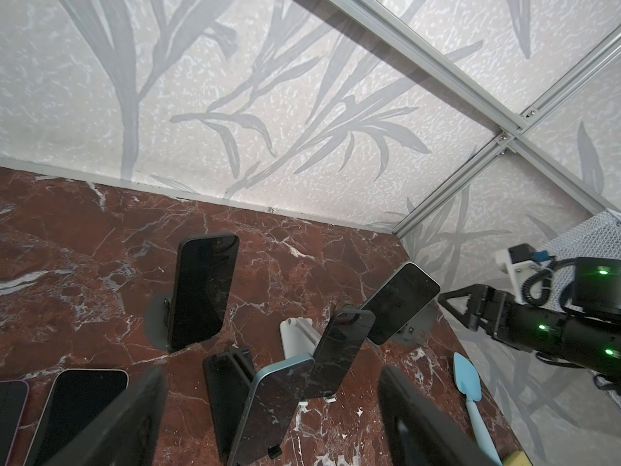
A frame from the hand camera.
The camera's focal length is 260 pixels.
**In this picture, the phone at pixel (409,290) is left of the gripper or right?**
right

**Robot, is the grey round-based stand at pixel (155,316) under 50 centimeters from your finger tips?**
yes

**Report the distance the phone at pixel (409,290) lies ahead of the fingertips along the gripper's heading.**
28.5 centimeters

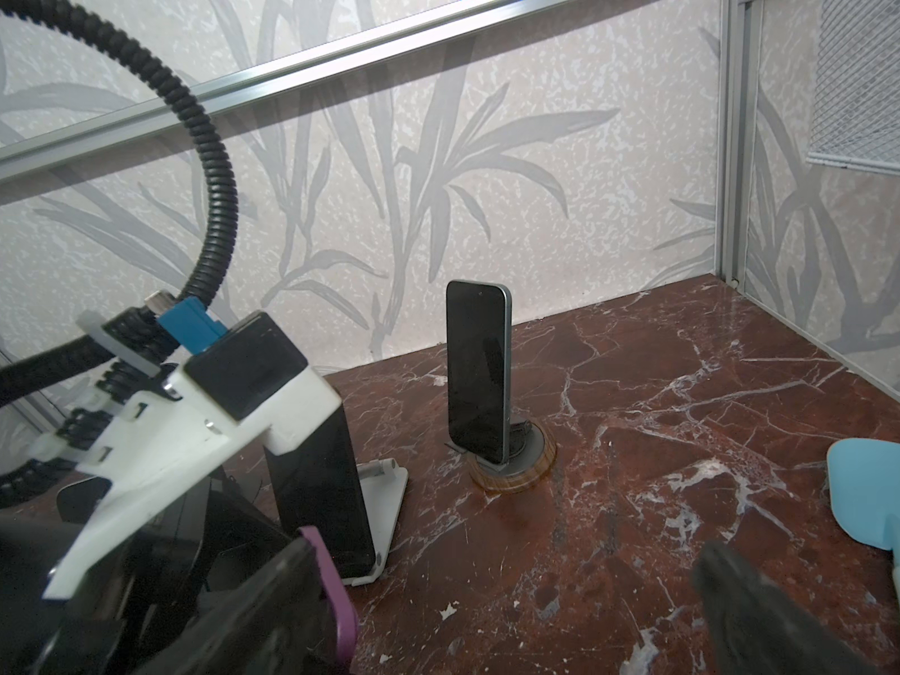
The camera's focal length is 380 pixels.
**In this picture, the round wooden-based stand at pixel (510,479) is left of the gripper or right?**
right

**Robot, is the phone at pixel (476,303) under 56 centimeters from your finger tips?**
yes

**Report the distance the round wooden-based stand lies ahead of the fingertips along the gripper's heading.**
20.2 centimeters

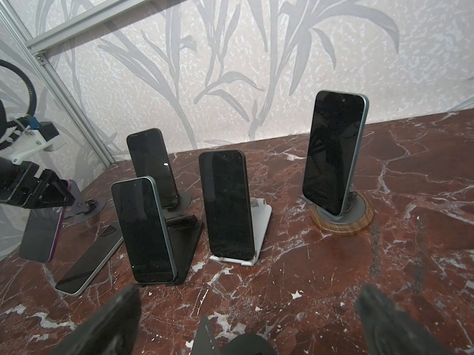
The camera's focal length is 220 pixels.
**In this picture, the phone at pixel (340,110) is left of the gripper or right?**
right

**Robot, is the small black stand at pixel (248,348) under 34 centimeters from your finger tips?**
yes

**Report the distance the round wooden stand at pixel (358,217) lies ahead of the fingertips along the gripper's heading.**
19.4 centimeters

